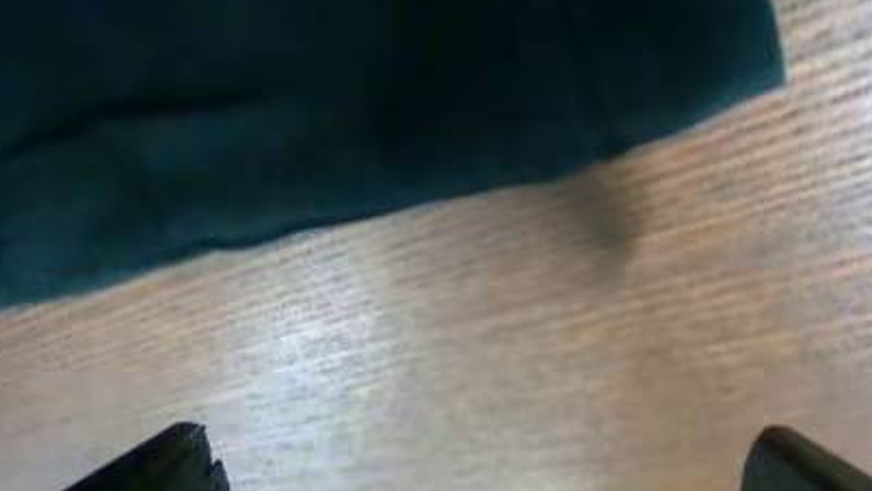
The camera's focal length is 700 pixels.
Operator: how far should the hand go to the side and up or down to be in front of the black fabric at x=180, y=37
A. right 47 mm, up 49 mm
B. left 47 mm, up 49 mm
C. right 47 mm, down 49 mm
D. left 47 mm, down 49 mm
Robot: B
Operator: Robot, how far forward along the tool axis is the black fabric at x=180, y=37 from your fingertips?
A. 24 mm
B. 38 mm
Robot: B
